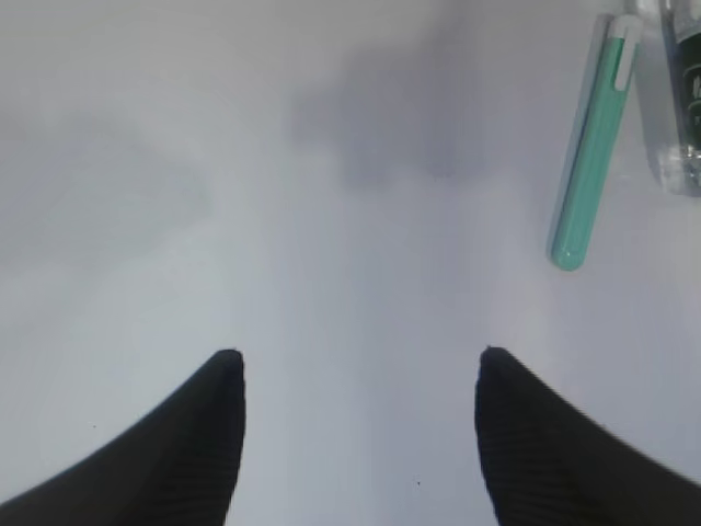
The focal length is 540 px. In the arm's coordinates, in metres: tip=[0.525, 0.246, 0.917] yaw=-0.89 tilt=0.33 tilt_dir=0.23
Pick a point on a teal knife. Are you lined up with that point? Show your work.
Teal knife: pixel (592, 144)
Going straight down, the gripper lands at: (312, 296)
Error right in the image ≈ 0.137 m
Error up in the image ≈ 0.076 m
Image right, in the arm's axes = (cos(yaw), sin(yaw)) = (cos(-0.89), sin(-0.89)) = (0.629, -0.777)
Image up, in the arm's axes = (-sin(yaw), cos(yaw)) = (0.777, 0.629)
Move = error right × image right + error up × image up = 0.137 × (0.629, -0.777) + 0.076 × (0.777, 0.629) = (0.145, -0.059) m
Goal = tip + move = (0.525, 0.246) + (0.145, -0.059) = (0.670, 0.187) m
Distance to move = √(0.145² + (-0.059)²) = 0.157 m
Lined up (within 0.02 m)? 0.157 ≥ 0.02, so no
